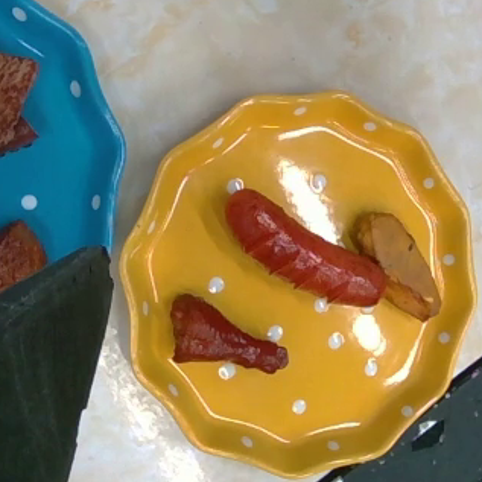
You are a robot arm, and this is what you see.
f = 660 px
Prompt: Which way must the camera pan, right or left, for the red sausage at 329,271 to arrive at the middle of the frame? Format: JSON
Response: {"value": "right"}

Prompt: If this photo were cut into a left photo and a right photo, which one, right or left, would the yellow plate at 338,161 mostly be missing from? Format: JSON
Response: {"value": "left"}

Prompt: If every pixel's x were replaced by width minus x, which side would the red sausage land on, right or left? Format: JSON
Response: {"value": "left"}

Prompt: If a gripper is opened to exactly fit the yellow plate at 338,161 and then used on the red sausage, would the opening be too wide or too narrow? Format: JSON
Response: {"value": "too wide"}

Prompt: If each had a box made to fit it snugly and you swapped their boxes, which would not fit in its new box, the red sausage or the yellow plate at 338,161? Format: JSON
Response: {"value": "the yellow plate"}

